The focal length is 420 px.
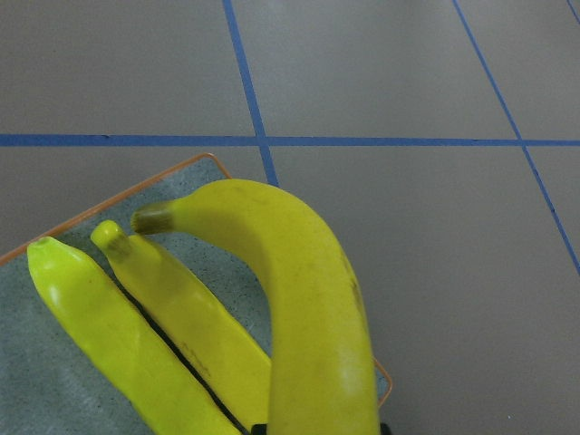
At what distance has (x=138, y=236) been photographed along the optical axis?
0.243m

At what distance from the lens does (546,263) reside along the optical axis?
514mm

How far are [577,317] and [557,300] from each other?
3.5 cm

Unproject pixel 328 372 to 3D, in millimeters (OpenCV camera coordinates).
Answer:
(9, 37, 102)

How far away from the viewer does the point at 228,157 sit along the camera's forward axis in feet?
1.218

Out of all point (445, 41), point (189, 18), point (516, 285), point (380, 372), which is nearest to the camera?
point (380, 372)

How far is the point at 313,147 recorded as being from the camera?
418mm

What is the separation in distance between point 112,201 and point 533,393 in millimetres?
436

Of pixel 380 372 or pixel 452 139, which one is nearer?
pixel 380 372

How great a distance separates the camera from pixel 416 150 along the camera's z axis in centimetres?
48.5

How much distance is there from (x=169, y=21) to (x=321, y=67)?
165 millimetres

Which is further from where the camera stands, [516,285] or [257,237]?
[516,285]

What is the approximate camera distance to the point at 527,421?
0.408 m

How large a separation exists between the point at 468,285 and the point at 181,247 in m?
0.309

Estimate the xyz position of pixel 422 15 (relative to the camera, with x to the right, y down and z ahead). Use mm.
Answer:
(189, -291, 599)

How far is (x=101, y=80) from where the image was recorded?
345 millimetres

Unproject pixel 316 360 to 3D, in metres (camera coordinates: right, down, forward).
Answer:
(0.007, 0.035, 0.105)

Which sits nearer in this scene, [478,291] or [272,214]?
[272,214]

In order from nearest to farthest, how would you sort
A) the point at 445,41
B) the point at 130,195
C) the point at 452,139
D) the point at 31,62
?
the point at 130,195, the point at 31,62, the point at 452,139, the point at 445,41

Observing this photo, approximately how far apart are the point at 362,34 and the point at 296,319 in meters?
0.489

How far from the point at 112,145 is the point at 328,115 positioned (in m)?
0.219

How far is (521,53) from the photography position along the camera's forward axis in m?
0.689

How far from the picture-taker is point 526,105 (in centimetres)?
63.4
